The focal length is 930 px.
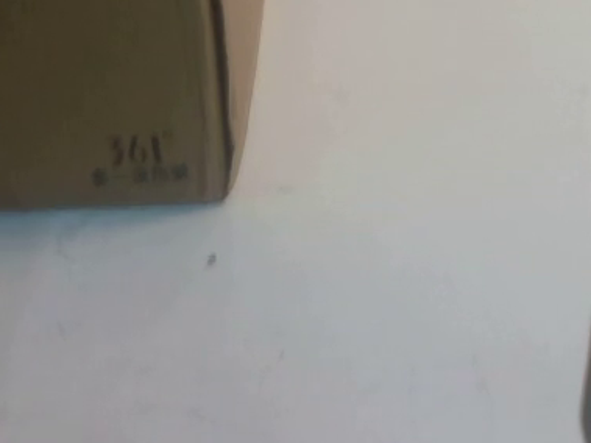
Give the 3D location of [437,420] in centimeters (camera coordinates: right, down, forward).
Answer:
(4.3, 6.0, 28.8)

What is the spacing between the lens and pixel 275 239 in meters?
0.353

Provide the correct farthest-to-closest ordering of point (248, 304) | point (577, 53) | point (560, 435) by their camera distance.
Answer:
point (577, 53) > point (248, 304) > point (560, 435)

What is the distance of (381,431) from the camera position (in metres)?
0.286

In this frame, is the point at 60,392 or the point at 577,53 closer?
the point at 60,392

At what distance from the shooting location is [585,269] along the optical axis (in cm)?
33.3

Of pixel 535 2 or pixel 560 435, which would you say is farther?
pixel 535 2

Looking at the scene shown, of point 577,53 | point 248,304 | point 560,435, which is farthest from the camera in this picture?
point 577,53

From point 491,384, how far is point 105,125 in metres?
0.165

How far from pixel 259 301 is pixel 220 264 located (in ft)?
0.081

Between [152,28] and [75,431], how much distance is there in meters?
0.133

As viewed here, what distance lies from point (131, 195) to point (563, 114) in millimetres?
187

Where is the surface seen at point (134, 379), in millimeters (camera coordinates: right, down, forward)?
(-52, 51, 305)

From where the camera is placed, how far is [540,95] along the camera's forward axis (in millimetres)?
414

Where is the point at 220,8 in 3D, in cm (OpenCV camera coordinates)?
(-2.6, -7.3, 31.7)

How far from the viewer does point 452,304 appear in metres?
0.323

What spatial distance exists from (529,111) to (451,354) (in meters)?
0.144

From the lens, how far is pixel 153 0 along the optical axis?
1.015 ft

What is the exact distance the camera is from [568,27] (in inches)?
18.01

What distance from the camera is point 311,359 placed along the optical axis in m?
0.308

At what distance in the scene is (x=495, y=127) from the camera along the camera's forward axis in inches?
15.70

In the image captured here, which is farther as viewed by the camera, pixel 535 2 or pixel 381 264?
pixel 535 2

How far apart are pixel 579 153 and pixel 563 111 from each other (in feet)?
0.100
